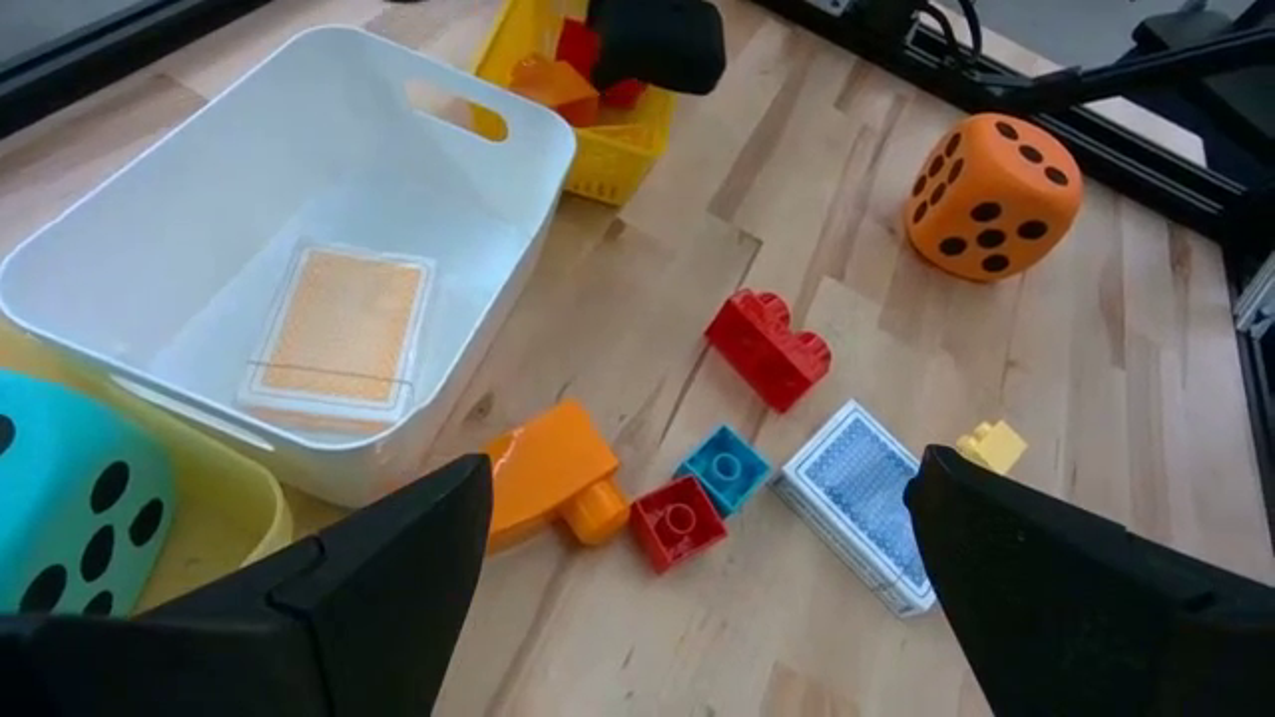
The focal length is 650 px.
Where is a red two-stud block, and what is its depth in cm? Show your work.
Position in the image: (674, 520)
Edge pixels: (640, 541), (710, 502)
Size in pixels = sqrt((710 - 640)**2 + (541 - 502)**2) = 80 px
Physical size ~ 3.6 cm
Distance from the camera = focal length * physical size / size in pixels = 650 * 3.6 / 80 = 29.2 cm
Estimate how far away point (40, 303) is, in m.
0.22
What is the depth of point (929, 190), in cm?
44.2
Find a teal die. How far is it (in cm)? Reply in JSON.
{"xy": [86, 469], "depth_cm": 19.1}
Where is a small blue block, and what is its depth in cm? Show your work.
Position in the image: (728, 467)
Edge pixels: (699, 447), (750, 494)
Size in pixels = sqrt((750 - 699)**2 + (494 - 447)**2) = 69 px
Physical size ~ 3.2 cm
Distance from the camera = focal length * physical size / size in pixels = 650 * 3.2 / 69 = 30.1 cm
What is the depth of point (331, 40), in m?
0.31
